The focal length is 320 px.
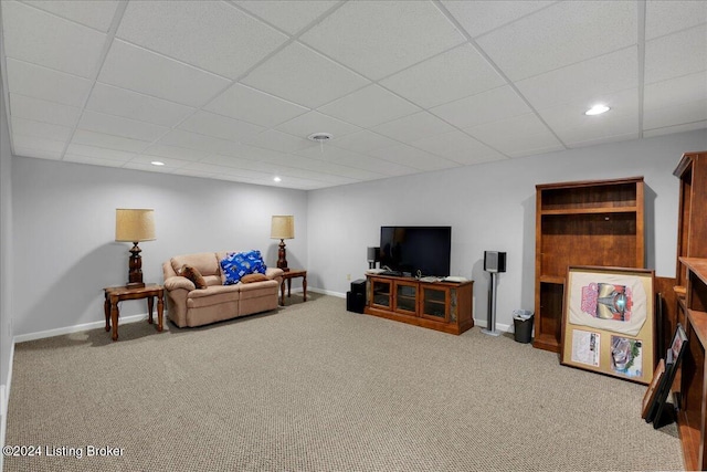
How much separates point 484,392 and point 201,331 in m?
3.49

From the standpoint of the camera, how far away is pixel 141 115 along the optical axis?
2512mm

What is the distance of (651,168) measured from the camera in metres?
3.19

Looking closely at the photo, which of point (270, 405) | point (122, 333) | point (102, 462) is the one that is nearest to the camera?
point (102, 462)

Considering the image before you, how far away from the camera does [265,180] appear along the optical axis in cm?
572

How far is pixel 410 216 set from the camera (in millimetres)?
5195

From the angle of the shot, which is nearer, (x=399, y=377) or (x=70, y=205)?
(x=399, y=377)

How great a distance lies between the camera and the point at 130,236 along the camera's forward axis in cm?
408

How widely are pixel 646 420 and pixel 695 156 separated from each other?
190cm

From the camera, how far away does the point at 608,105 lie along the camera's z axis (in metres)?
2.36

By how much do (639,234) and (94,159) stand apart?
6210 millimetres

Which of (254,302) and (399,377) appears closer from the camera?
(399,377)

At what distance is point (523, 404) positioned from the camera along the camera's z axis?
245cm

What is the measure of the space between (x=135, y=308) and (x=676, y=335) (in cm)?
614

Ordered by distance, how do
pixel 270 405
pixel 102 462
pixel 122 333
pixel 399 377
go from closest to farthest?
pixel 102 462
pixel 270 405
pixel 399 377
pixel 122 333

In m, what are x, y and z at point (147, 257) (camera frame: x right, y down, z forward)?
(-3.14, 0.32, 4.83)

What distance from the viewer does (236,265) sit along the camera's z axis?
523 cm

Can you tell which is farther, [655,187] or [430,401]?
[655,187]

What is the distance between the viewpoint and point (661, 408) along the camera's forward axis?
214 cm

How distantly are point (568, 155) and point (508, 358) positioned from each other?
2.41 meters

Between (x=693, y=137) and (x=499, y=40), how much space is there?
9.31 feet

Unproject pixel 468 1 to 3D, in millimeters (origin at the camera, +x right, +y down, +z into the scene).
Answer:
(469, -951, 1287)

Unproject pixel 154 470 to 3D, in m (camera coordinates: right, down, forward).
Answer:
(-1.13, 1.32, 1.79)
